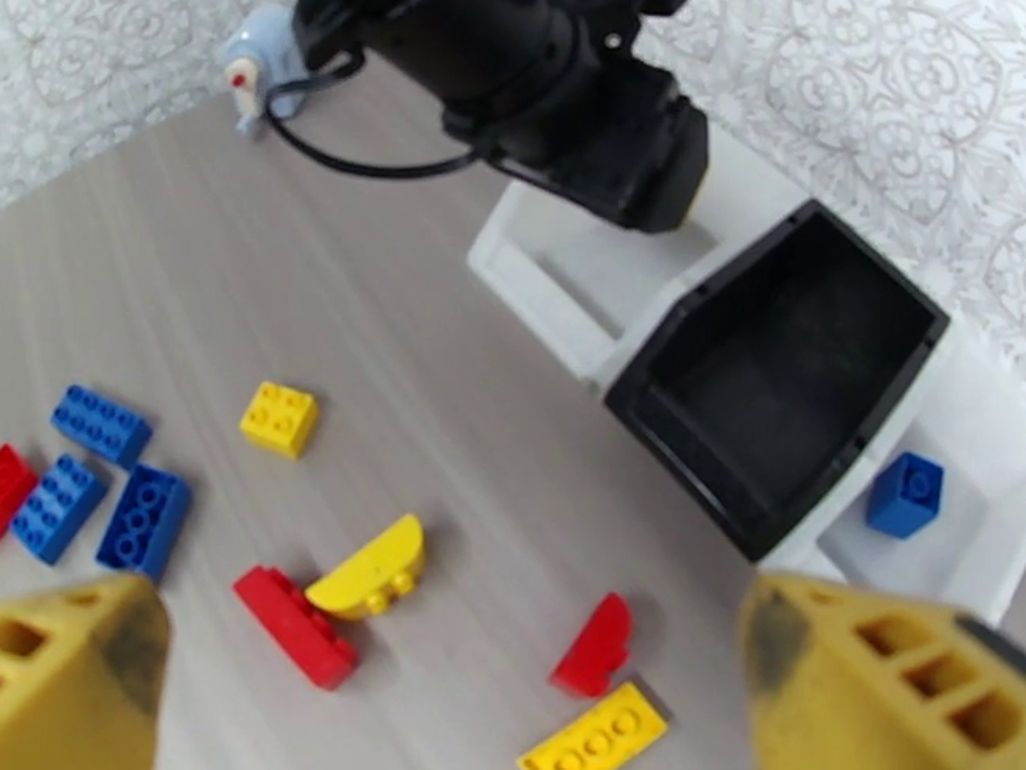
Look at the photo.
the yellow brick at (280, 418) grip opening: 3.7 cm
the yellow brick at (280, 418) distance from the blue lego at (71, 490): 13.5 cm
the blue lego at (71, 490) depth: 31.0 cm
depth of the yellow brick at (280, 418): 34.3 cm
